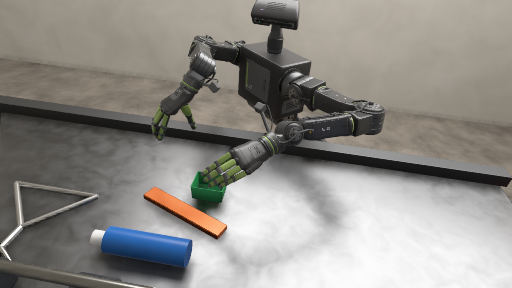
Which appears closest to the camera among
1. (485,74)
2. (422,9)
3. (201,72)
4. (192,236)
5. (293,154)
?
(192,236)

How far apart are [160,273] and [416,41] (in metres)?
3.221

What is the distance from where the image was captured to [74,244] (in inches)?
34.45

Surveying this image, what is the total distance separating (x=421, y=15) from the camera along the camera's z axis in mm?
3065

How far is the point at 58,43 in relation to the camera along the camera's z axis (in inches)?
147.88

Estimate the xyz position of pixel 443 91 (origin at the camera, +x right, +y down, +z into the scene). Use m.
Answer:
(1.908, -0.534, 3.420)

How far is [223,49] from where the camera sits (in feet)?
4.421

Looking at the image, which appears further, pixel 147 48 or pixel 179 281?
pixel 147 48

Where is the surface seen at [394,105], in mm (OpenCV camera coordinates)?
(1475, -410, 3580)

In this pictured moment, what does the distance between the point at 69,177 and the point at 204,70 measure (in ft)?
1.841

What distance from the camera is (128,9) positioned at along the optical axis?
11.250 ft

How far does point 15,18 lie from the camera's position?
3666 mm

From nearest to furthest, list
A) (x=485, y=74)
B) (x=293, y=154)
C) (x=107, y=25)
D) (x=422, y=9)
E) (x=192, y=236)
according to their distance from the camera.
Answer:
1. (x=192, y=236)
2. (x=293, y=154)
3. (x=422, y=9)
4. (x=485, y=74)
5. (x=107, y=25)

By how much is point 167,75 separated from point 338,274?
3.343 meters

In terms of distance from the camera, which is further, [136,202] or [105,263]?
[136,202]

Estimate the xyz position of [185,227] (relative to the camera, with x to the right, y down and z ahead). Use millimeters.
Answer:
(-199, 236, 950)

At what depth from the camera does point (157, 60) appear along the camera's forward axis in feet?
12.120

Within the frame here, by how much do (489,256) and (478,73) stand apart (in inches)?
116.04

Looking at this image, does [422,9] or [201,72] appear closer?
[201,72]

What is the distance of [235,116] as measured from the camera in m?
3.264

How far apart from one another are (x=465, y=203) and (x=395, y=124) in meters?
2.391

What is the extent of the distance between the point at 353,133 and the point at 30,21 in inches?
159.31

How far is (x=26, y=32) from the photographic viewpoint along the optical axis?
3.739m
